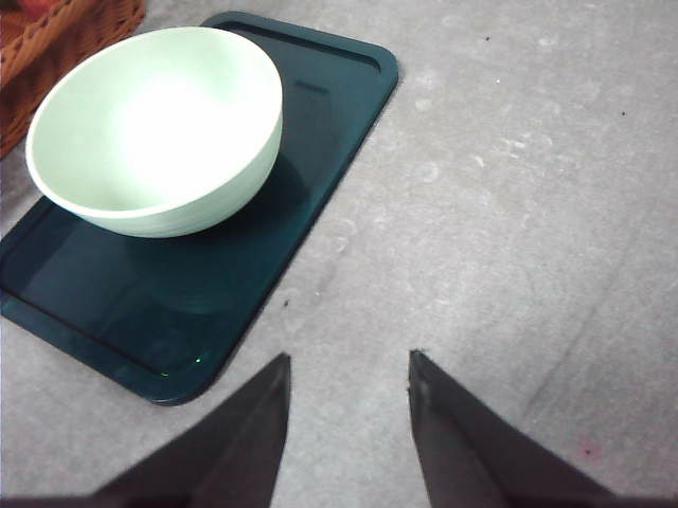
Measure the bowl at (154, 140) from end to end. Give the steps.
True span ≈ 12.6 cm
Edges: (29, 132), (281, 132)
Span in pixels = 281 - 29 = 252 px
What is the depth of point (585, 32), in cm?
33.6
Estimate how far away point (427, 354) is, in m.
0.237
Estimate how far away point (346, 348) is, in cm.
24.1
